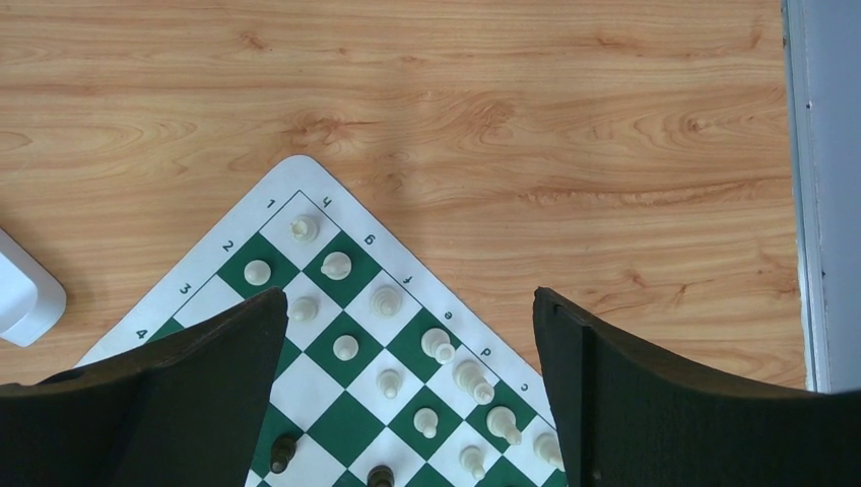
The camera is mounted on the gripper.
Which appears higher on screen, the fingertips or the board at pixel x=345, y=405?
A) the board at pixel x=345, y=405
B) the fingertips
B
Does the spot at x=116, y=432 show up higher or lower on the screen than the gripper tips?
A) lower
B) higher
A
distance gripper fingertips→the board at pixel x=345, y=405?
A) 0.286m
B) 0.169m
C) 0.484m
B
